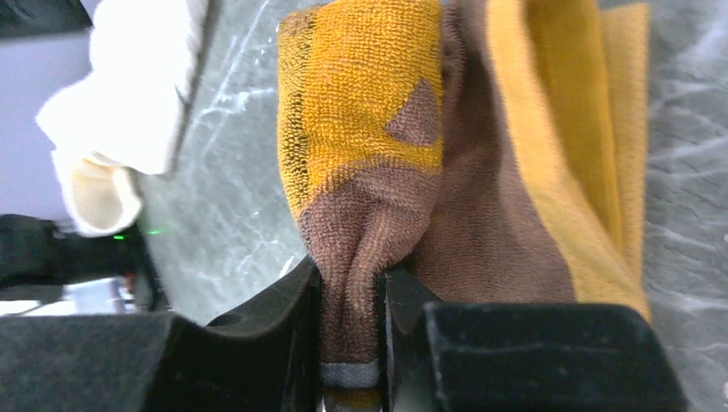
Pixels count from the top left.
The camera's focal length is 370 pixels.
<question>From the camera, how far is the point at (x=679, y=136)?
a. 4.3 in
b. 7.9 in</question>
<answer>a</answer>
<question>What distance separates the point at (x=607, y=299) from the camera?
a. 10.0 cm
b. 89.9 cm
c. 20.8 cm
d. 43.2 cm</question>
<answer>a</answer>
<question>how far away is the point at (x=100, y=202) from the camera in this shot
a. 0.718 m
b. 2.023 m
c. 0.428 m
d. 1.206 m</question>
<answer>c</answer>
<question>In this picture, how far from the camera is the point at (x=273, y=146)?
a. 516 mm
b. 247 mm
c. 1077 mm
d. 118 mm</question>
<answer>b</answer>
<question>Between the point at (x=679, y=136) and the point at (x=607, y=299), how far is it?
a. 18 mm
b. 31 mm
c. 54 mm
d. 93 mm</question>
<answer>c</answer>
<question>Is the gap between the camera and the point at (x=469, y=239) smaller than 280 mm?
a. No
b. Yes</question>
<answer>b</answer>
